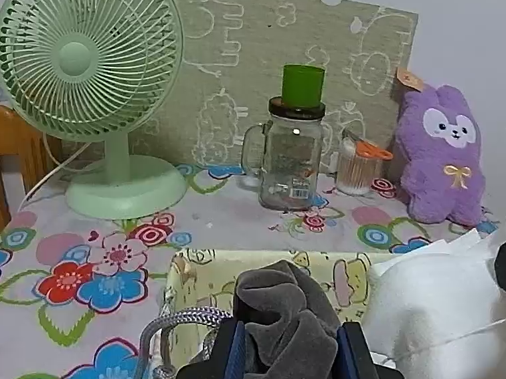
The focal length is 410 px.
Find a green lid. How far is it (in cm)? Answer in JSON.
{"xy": [302, 81], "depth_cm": 47.4}
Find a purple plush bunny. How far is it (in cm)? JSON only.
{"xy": [440, 142], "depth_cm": 54.7}
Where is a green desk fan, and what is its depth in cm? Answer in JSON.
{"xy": [87, 30], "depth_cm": 33.1}
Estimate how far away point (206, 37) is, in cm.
55.6
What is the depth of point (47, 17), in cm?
31.8
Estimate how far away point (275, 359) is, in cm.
10.9
